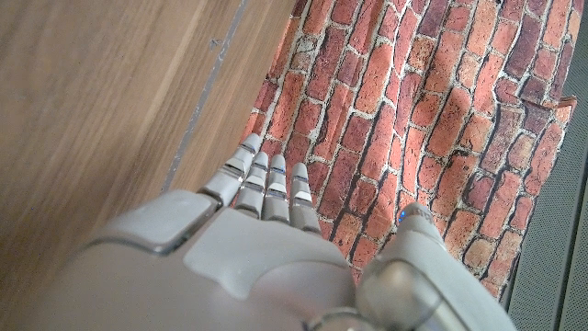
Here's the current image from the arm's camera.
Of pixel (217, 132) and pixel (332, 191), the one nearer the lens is pixel (217, 132).
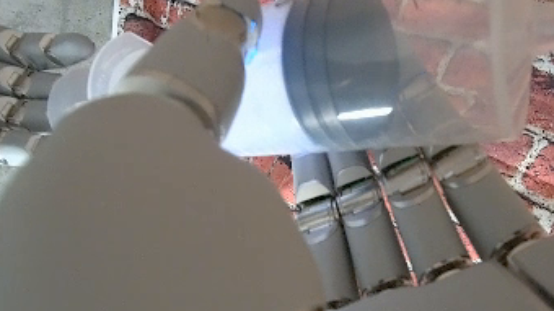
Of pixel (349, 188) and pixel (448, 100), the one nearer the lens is pixel (448, 100).
